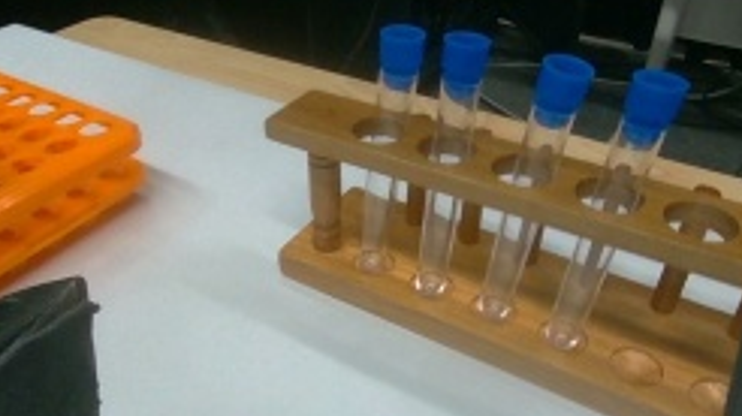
A hand reaching in from which edge of the photo is less likely to knock the wooden stand at [653, 366], right or left?
A) left
B) right

A

Which side of the image centre has room free of the blue-capped tube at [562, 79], left or right?
A) right
B) left

B

Suppose you trimmed away the left half of the picture. Would most of the wooden stand at [653, 366] remain?
A) no
B) yes

B

If the image were mirrored left to right before planning, on which side, left or right, would the blue-capped tube appear?
A) left
B) right

A

